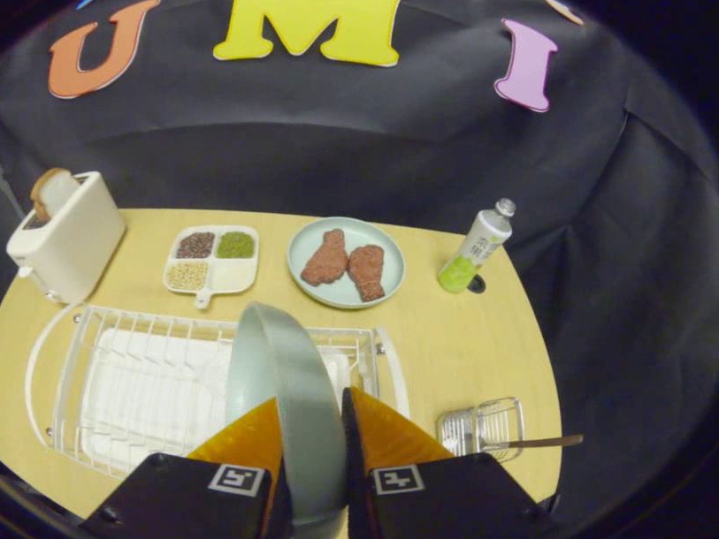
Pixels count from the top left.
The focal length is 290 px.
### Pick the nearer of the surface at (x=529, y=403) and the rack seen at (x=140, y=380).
rack seen at (x=140, y=380)

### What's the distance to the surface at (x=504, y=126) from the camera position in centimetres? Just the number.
53.6

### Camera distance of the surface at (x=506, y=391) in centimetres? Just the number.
40.5

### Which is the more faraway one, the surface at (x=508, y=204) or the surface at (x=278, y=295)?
surface at (x=278, y=295)

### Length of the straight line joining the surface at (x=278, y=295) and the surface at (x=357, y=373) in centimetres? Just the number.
19.2

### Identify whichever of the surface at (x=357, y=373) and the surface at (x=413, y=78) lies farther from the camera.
surface at (x=413, y=78)

